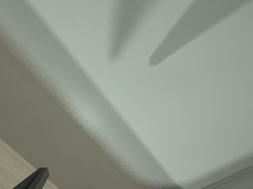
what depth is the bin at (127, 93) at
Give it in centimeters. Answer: 12.3
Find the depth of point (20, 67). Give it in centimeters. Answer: 11.6
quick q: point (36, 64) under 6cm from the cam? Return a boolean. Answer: False
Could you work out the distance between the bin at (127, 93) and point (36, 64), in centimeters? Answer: 6.8
